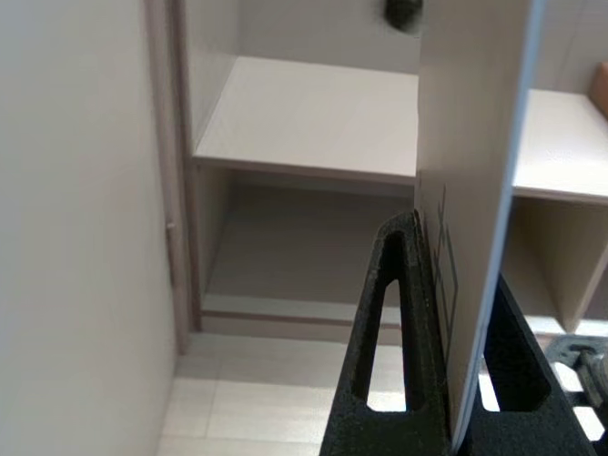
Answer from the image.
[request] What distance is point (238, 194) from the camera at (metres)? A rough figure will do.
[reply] 1.45
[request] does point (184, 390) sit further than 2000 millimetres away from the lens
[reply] No
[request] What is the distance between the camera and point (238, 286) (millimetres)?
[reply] 1208
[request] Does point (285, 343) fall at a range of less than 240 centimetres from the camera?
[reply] Yes
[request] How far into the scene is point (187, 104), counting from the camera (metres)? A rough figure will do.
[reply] 0.92
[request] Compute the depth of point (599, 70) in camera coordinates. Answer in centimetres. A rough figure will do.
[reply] 128
